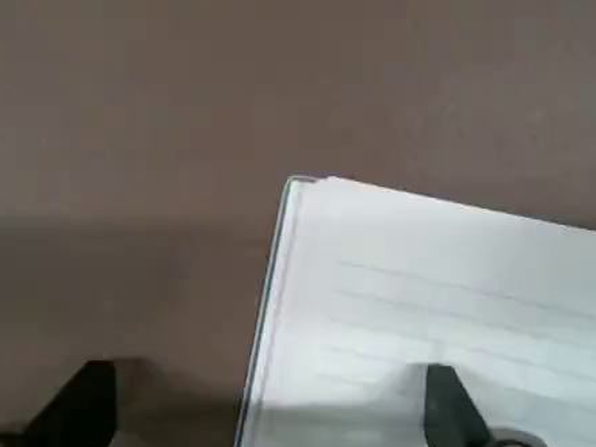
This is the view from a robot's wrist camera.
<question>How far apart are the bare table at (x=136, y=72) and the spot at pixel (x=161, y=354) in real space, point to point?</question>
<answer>8.2 cm</answer>
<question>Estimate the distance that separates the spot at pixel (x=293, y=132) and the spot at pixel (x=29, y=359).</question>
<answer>10.2 cm</answer>
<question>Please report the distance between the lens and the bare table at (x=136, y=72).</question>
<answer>15.1 cm</answer>
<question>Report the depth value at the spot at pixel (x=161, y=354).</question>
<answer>15.3 cm</answer>
